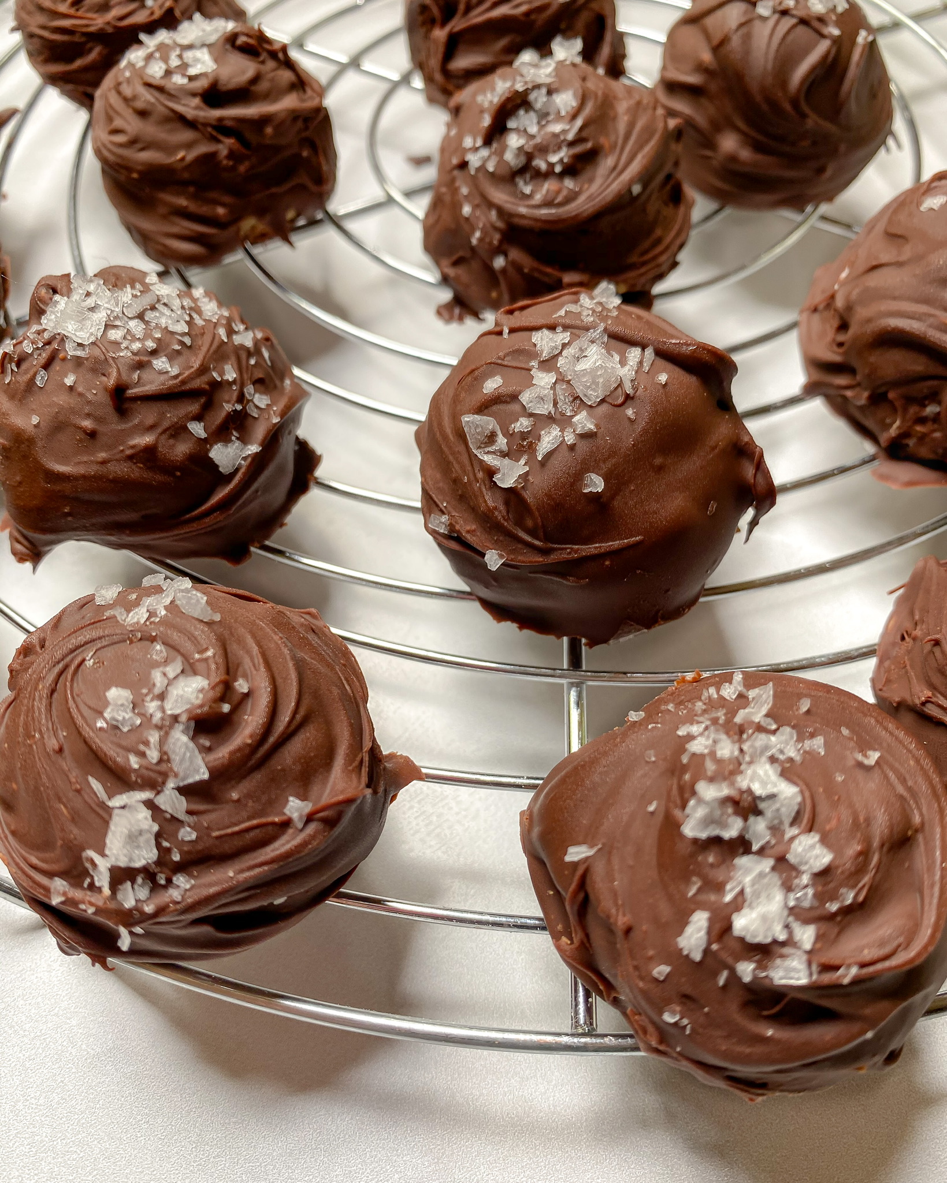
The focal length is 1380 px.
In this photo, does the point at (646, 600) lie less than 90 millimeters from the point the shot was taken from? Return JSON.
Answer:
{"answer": false}
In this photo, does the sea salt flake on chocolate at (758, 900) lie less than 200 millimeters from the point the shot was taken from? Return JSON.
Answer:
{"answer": true}
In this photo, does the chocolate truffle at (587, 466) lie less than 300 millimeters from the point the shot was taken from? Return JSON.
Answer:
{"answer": true}
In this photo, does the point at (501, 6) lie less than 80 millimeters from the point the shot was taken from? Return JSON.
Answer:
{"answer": false}
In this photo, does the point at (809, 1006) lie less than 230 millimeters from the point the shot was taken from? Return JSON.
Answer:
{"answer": true}
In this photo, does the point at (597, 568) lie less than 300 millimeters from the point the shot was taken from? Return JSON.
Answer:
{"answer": true}
